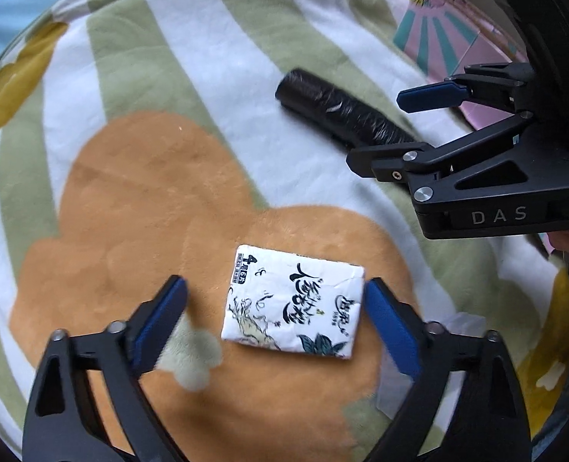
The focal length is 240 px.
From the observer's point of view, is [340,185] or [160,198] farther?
[340,185]

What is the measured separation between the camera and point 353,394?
0.408ft

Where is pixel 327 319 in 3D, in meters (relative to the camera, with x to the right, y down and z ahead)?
(0.021, 0.043, 0.107)

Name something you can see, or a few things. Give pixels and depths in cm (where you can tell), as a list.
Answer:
- roll (344,112): 13.9 cm
- clear plastic case (458,324)
- white tissue pack (294,306): 10.6 cm

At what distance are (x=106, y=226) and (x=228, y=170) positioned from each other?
0.087 meters

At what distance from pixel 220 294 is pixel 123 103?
15.1 cm

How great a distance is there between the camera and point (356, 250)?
148 millimetres

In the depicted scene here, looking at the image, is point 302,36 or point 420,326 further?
point 302,36

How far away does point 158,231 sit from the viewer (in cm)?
12.7

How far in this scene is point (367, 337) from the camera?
129 mm

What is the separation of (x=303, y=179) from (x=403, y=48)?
0.734ft

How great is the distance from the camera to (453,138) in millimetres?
179

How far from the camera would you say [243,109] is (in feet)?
0.477

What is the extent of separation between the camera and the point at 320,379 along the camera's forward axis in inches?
4.91

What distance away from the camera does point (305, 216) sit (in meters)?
0.148

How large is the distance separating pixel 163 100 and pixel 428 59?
27.4 cm

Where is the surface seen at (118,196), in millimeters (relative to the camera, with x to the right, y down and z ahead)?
(-103, -20, 121)

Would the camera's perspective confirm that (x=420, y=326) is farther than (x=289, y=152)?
No
